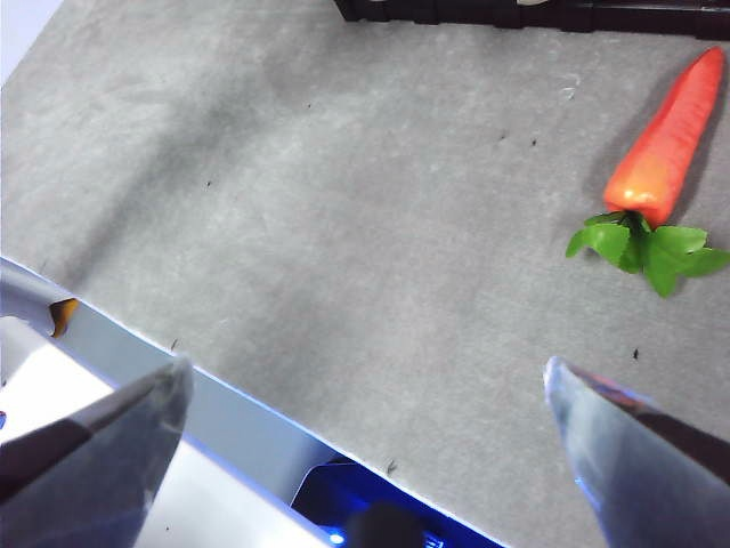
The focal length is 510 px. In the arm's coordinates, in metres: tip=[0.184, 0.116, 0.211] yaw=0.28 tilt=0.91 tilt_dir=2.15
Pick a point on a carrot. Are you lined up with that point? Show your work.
Carrot: pixel (645, 185)
Where the gripper would land if it went straight down: (491, 467)
Gap right in the picture ≈ 0.109 m
Gap up in the picture ≈ 0.143 m
Picture right, in the arm's axes = (cos(yaw), sin(yaw)) = (cos(0.28), sin(0.28)) = (0.961, 0.276)
Picture up, in the arm's axes = (-sin(yaw), cos(yaw)) = (-0.276, 0.961)
Move = gap right × picture right + gap up × picture up = 0.109 × (0.961, 0.276) + 0.143 × (-0.276, 0.961) = (0.065, 0.168) m
Goal = tip + move = (0.184, 0.116) + (0.065, 0.168) = (0.249, 0.284) m
Distance to move = √(0.065² + 0.168²) = 0.180 m
Lined up (within 0.02 m)? 0.180 ≥ 0.02, so no
